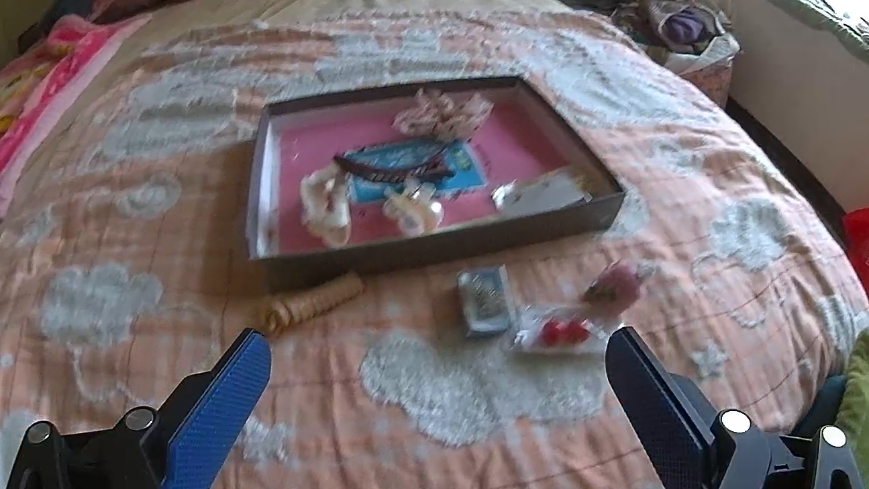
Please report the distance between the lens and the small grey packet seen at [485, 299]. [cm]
The camera is 27.2 centimetres from the small grey packet seen at [485, 299].
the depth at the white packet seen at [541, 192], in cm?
33.4 centimetres or so.
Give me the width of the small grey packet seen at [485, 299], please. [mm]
I'd say 35 millimetres.
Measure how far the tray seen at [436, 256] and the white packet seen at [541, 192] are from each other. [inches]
Roughly 4.1 inches in a straight line.
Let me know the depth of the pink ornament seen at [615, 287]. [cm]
Looks like 27.0 centimetres.
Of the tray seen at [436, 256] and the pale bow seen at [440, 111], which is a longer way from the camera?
Looks like the pale bow.
